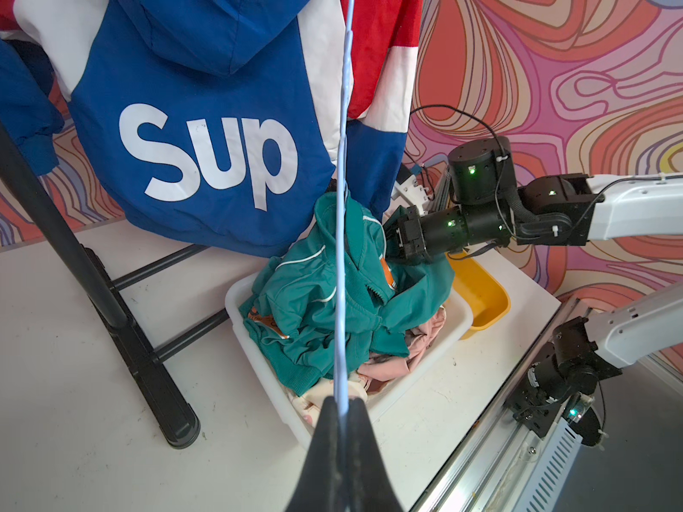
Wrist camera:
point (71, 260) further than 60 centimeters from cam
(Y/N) N
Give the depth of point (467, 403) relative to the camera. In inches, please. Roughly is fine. 20 inches
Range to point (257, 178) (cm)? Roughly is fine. 41 centimeters
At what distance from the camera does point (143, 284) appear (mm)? 522 millimeters
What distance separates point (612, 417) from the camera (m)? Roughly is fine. 0.54 meters
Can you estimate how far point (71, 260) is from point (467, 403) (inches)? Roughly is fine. 24 inches
